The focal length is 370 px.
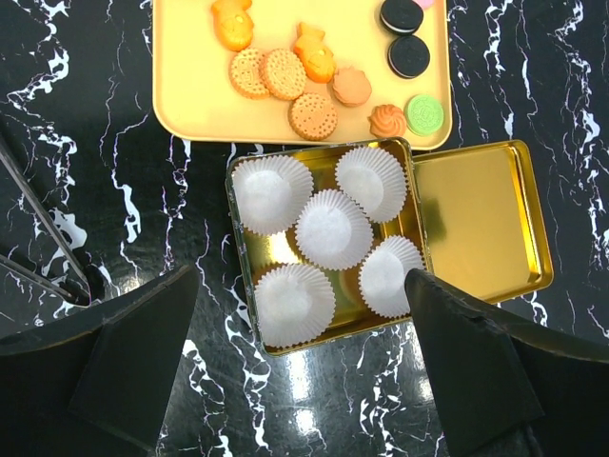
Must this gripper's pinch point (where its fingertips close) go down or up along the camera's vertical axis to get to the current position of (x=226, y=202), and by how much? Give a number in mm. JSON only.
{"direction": "up", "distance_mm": 48}

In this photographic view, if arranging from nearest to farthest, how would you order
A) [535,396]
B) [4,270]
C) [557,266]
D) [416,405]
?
[535,396] → [4,270] → [416,405] → [557,266]

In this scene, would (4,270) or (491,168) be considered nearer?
(4,270)

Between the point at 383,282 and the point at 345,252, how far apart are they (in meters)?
0.05

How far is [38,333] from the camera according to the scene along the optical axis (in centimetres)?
8.0

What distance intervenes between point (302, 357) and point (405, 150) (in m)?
0.22

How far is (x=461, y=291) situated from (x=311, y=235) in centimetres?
22.4

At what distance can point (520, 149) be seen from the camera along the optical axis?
0.43m

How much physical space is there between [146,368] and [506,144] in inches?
17.59

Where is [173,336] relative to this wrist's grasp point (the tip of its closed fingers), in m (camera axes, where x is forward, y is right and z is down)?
(-0.023, -0.043, 0.017)

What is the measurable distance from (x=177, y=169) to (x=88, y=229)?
9.4cm

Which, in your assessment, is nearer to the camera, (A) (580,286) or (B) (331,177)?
(B) (331,177)

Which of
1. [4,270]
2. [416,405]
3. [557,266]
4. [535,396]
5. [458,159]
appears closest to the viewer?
[535,396]

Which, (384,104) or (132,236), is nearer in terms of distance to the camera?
(132,236)

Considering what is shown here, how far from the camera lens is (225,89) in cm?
35.8

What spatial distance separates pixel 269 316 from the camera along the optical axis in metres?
0.33

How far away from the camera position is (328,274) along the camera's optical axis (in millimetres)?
344

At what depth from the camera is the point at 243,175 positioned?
326 millimetres

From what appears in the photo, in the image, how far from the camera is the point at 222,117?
0.35 meters

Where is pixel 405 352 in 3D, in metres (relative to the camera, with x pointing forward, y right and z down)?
(0.392, 0.106, 0.128)

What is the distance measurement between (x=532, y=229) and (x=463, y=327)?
0.41 meters

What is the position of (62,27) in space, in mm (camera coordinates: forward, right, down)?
(330, -219, -184)

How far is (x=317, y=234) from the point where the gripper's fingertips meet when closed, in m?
0.19

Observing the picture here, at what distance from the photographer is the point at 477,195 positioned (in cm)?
42.1

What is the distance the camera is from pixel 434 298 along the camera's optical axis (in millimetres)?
123

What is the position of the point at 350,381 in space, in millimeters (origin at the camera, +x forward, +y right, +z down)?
(376, 46, 152)

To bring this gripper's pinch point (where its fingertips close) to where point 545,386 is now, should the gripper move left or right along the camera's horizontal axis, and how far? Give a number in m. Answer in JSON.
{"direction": "right", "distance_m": 0.045}
